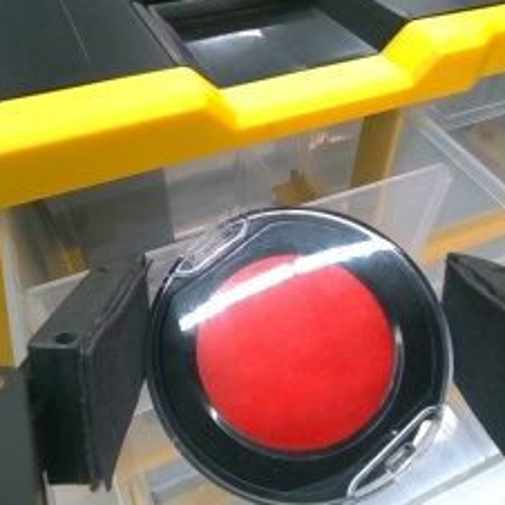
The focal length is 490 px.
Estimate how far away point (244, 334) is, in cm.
8.5
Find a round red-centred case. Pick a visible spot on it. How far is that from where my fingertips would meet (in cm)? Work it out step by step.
Where the fingertips would meet: pixel (285, 291), depth ≈ 11.4 cm
Round red-centred case: pixel (296, 354), depth ≈ 8.4 cm
Ahead = object depth − fingertip depth = 8.4 − 11.4 = -3.0 cm
Right of the fingertips ≈ -0.1 cm
Down from the fingertips ≈ 0.9 cm
Straight-line distance = √(ahead² + right² + down²) = √((-3.0)² + (-0.1)² + 0.9²) = 3.1 cm
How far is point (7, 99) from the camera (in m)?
0.111
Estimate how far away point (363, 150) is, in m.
0.172
